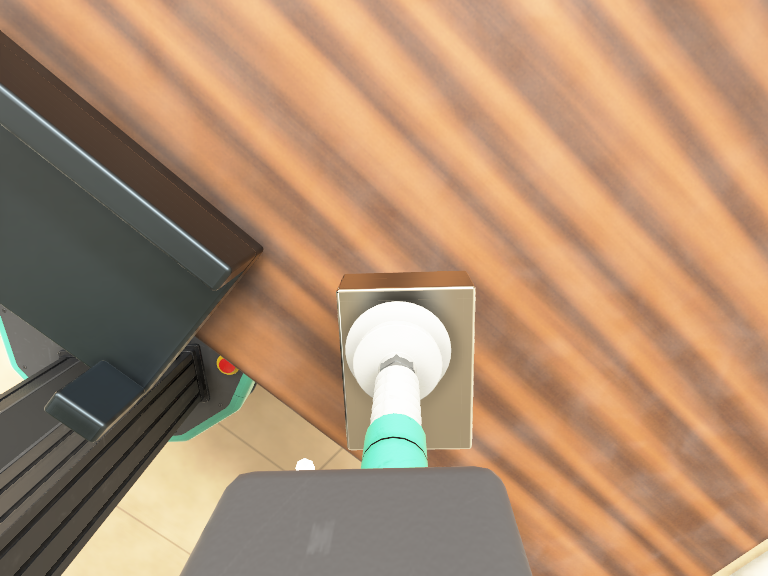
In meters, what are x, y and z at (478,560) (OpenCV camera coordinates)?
(0.008, 0.023, 0.038)

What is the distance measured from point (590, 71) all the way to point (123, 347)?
1.099ft

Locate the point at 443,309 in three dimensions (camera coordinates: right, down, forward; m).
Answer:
(0.028, 0.010, 0.210)

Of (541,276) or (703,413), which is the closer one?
(541,276)

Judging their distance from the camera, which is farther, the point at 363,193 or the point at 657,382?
the point at 657,382

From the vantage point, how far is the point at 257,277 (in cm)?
29.7

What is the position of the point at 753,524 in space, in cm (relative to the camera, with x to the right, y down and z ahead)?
(28.4, 18.2, 34.1)

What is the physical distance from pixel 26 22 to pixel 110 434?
0.557 metres

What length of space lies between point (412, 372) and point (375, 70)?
18.6 centimetres

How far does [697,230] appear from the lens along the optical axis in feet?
0.912

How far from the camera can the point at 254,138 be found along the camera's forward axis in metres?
0.271

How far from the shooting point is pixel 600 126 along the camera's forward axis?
0.262 metres

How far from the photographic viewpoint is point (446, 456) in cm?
33.3

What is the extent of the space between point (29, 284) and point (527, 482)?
0.370 metres

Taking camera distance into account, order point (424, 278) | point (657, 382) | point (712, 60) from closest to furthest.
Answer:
point (424, 278) → point (712, 60) → point (657, 382)

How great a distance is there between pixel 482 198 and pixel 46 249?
27.2 centimetres

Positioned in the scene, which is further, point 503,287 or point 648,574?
point 648,574

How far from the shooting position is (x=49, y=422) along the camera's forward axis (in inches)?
26.20

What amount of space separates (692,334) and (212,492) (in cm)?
136.8

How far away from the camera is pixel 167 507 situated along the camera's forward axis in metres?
1.336

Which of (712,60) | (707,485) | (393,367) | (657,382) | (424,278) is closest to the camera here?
(393,367)

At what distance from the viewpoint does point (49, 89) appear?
0.237 meters

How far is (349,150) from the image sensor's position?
271 mm
